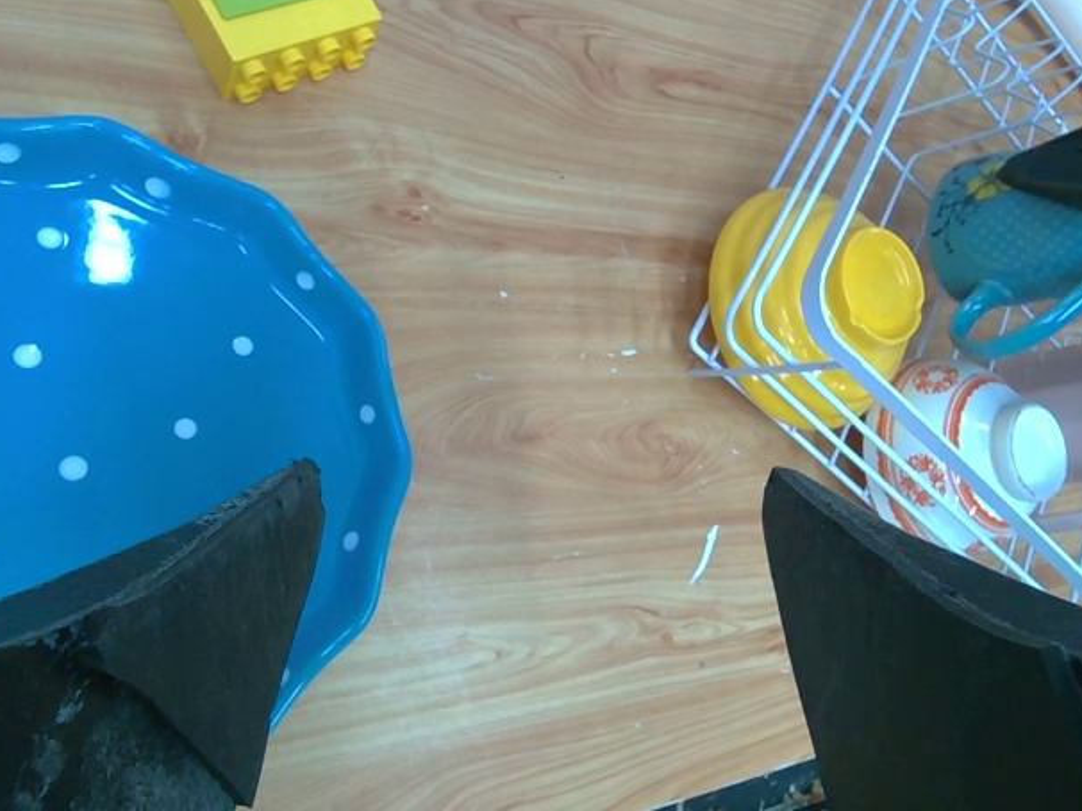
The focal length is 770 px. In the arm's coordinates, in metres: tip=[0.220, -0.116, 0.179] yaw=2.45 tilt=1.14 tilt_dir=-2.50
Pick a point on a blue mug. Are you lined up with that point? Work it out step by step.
Blue mug: pixel (1022, 249)
Where the gripper would land if it went straight down: (373, 504)
Gap right in the picture ≈ 0.284 m
Gap up in the picture ≈ 0.124 m
Picture right, in the arm's axes = (cos(yaw), sin(yaw)) = (cos(2.45), sin(2.45)) = (-0.770, 0.638)
Picture up, in the arm's axes = (-sin(yaw), cos(yaw)) = (-0.638, -0.770)
Move = gap right * picture right + gap up * picture up = 0.284 * (-0.770, 0.638) + 0.124 * (-0.638, -0.770) = (-0.298, 0.086) m
New position = tip + move = (0.220, -0.116) + (-0.298, 0.086) = (-0.078, -0.030) m
Length of the move = sqrt((-0.298)^2 + 0.086^2) = 0.310 m
Lined up (within 0.02 m)? 0.310 >= 0.02, so no
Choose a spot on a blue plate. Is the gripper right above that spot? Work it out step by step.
Blue plate: pixel (81, 342)
Where the gripper would land if it went straight down: (373, 504)
Gap right in the picture ≈ -0.090 m
Gap up in the picture ≈ 0.045 m
Picture right, in the arm's axes = (cos(yaw), sin(yaw)) = (cos(2.45), sin(2.45)) = (-0.770, 0.638)
Picture up, in the arm's axes = (-sin(yaw), cos(yaw)) = (-0.638, -0.770)
Move = gap right * picture right + gap up * picture up = -0.090 * (-0.770, 0.638) + 0.045 * (-0.638, -0.770) = (0.041, -0.092) m
New position = tip + move = (0.220, -0.116) + (0.041, -0.092) = (0.261, -0.208) m
Length of the move = sqrt(0.041^2 + (-0.092)^2) = 0.101 m
Lined up (within 0.02 m)? 0.101 >= 0.02, so no
